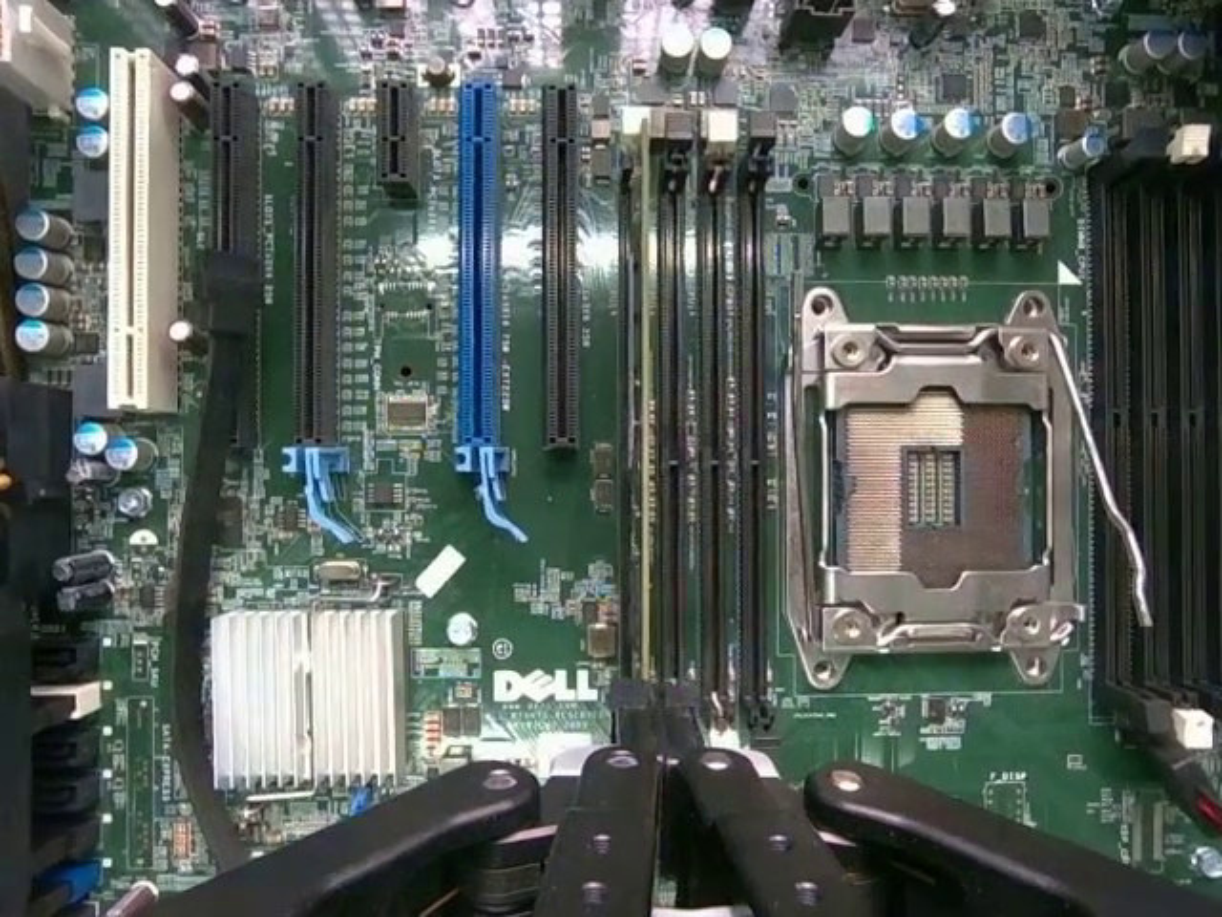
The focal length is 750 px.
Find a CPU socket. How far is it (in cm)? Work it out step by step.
Location: (930, 491)
Endpoints: (930, 325), (936, 652)
Size in the image = √((936 - 930)² + (652 - 325)²) = 327 px
True size ≈ 8.3 cm
Depth = focal length · true size / size in the image = 750 · 8.3 / 327 = 19.0 cm
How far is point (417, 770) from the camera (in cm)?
19.1
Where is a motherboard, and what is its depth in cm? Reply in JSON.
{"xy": [485, 362], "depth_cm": 18.5}
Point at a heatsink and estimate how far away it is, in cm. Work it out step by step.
Location: (308, 682)
Endpoints: (212, 700), (404, 697)
Size in the image = √((404 - 212)² + (700 - 697)²) = 192 px
True size ≈ 4.5 cm
Depth = focal length · true size / size in the image = 750 · 4.5 / 192 = 17.6 cm
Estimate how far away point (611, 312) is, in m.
0.193
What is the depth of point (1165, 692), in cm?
18.5
